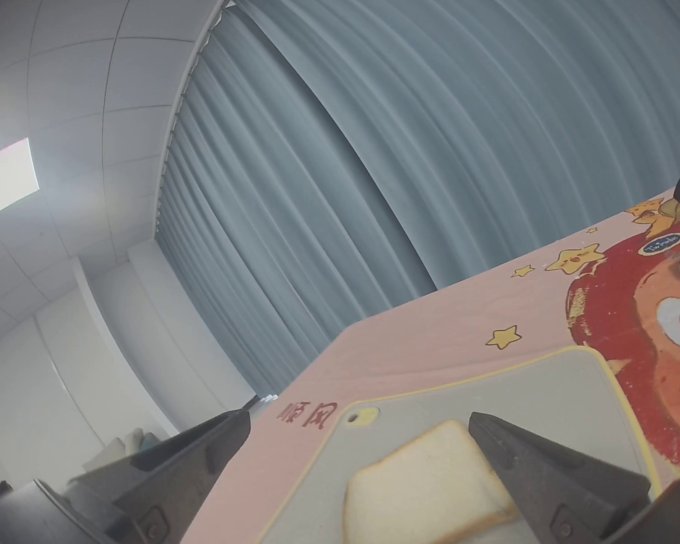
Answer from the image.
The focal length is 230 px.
The estimated depth of the slice @ (419,499) from the camera is 9.1 centimetres.
From the viewpoint of this photo, the board @ (560,396) is 9.6 centimetres away.
A straight line from the slice @ (419,499) to the board @ (560,396) would be 11.0 centimetres long.
Between the spot at (424,432) and the spot at (181,313), the object deeper in the scene is the spot at (181,313).
The distance between the lens and the spot at (425,439) is 12.7 centimetres.
The estimated distance from the spot at (425,439) to the spot at (202,275) is 271.4 centimetres.
